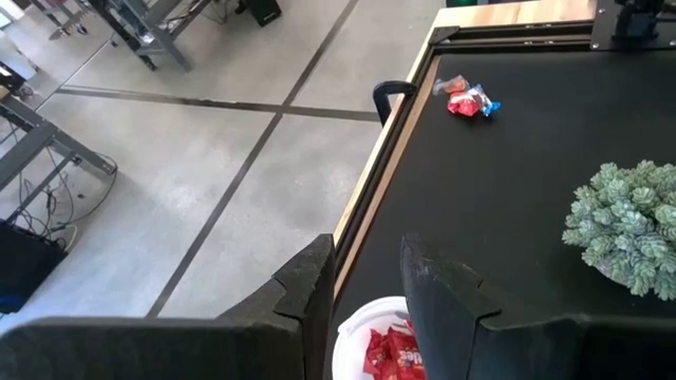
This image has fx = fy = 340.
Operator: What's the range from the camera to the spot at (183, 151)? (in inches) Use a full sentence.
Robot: From where the picture was taken, the spot at (183, 151) is about 99.6 inches away.
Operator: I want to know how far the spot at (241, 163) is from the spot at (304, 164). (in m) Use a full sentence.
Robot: In the real scene, the spot at (241, 163) and the spot at (304, 164) are separated by 0.485 metres, point to point.
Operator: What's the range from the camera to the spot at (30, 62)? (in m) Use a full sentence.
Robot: Seen from the camera, the spot at (30, 62) lies at a depth of 4.829 metres.
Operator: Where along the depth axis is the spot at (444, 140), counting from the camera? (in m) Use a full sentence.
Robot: The range from the camera to the spot at (444, 140) is 0.657 metres.
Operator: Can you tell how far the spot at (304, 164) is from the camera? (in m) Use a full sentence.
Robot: In camera coordinates, the spot at (304, 164) has a depth of 2.003 metres.
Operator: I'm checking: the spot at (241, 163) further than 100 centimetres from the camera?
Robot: yep
